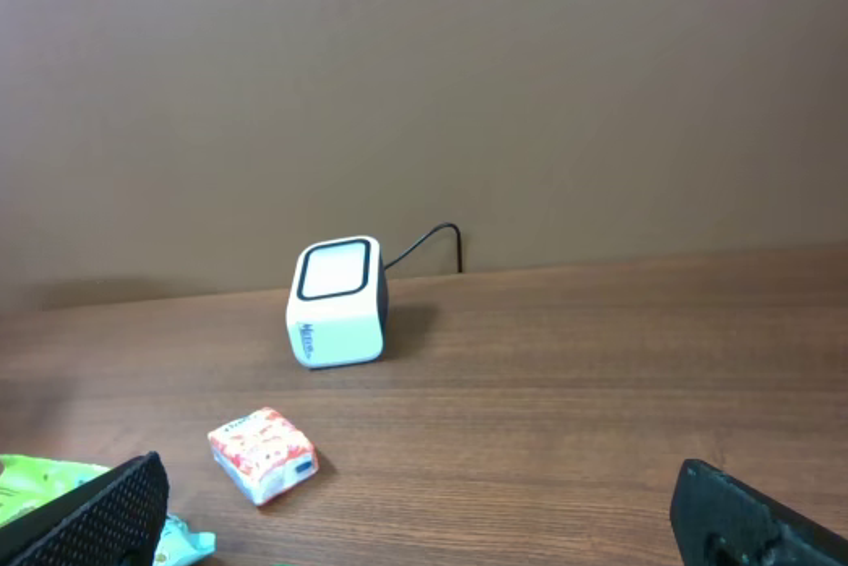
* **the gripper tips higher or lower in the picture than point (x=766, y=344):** lower
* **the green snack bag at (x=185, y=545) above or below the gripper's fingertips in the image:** below
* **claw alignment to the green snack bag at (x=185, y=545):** left by 13.8 cm; down by 19.2 cm
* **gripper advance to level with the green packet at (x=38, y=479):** 21.8 cm
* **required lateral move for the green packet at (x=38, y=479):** left
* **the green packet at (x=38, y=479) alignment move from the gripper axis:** left by 28.3 cm; down by 21.5 cm
